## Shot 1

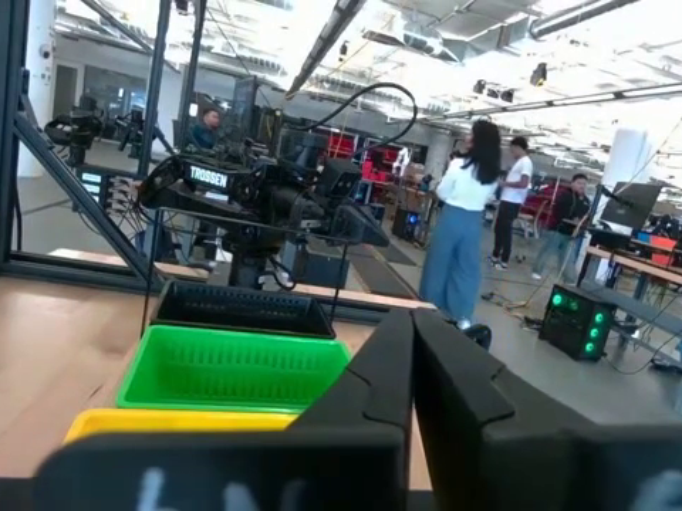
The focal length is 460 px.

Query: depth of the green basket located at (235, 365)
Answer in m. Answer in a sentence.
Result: It's 0.4 meters away.
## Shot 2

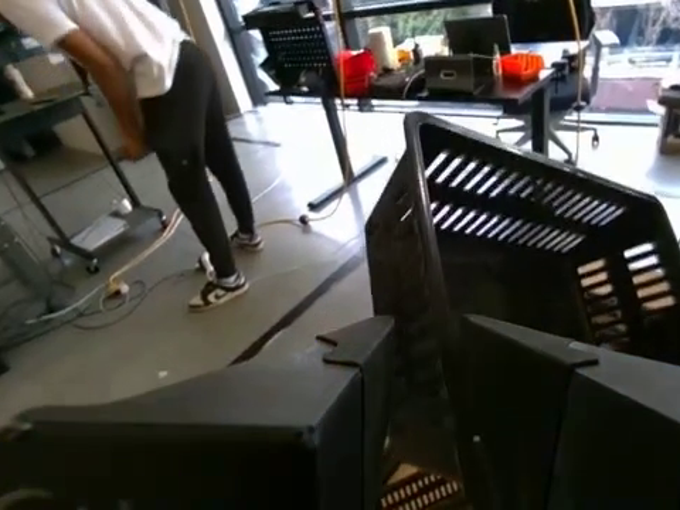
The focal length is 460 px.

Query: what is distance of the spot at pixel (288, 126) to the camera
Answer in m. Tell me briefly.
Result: Depth: 4.9 meters.
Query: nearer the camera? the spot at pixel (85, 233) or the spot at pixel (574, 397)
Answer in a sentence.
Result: That would be the spot at pixel (574, 397).
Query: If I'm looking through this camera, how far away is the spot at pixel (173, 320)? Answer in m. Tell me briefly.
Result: Maybe 2.6 meters.
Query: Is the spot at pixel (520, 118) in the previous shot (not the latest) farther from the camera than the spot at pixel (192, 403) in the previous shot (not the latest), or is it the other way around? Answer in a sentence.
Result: The spot at pixel (520, 118) in the previous shot (not the latest), it's more distant.
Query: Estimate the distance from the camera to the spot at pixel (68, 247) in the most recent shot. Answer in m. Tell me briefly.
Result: Approximately 3.3 meters.
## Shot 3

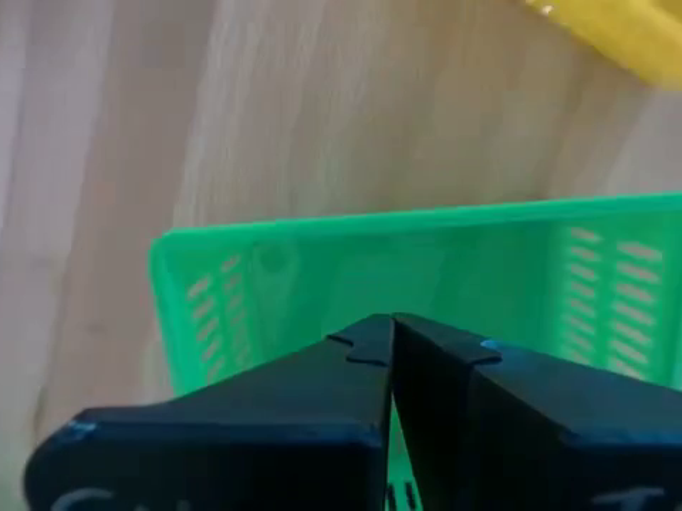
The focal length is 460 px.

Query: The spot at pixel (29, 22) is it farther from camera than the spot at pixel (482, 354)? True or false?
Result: true
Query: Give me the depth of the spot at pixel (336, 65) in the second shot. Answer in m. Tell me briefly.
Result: Looks like 2.2 meters.
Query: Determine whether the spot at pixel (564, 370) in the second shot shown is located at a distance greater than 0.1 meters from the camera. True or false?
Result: false
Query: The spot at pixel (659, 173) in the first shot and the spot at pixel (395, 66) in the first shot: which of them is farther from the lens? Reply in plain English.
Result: The spot at pixel (395, 66) in the first shot, I'd say.
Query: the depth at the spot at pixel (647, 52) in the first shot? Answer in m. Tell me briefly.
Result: About 4.3 meters.
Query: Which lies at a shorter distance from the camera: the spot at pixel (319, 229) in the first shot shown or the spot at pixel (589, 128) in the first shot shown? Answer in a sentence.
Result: The nearer one is the spot at pixel (319, 229) in the first shot shown.
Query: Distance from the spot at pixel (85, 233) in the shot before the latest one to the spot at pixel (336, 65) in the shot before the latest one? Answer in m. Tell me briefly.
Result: Straight line: 2.2 meters.
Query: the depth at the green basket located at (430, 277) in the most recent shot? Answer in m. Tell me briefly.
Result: Roughly 0.2 meters from the viewpoint.
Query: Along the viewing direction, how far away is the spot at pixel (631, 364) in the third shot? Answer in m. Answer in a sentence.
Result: It's 0.2 meters away.
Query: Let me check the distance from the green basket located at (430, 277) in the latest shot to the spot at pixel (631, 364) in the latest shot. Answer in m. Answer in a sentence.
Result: I get 0.1 meters.
